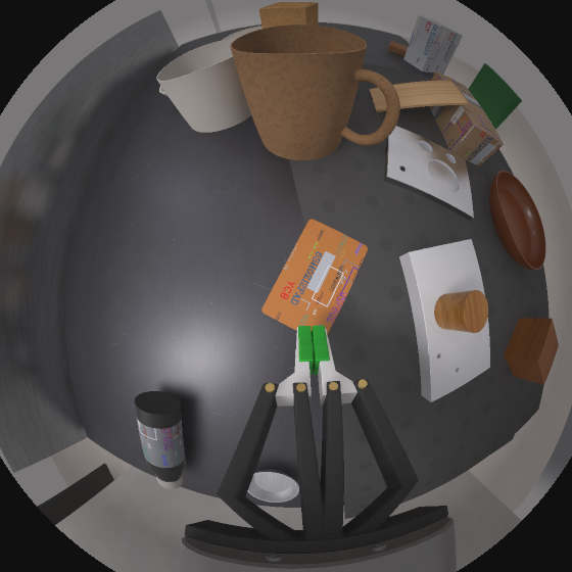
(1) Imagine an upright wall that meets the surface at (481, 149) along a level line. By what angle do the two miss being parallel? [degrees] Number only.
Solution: 0
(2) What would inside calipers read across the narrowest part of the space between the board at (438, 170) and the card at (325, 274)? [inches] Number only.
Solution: 2.8
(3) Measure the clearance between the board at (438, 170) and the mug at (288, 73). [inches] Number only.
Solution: 1.2
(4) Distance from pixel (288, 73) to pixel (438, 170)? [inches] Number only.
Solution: 7.2
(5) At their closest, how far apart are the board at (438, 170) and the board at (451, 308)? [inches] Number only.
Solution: 1.3
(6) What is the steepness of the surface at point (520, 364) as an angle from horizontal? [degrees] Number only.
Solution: 90
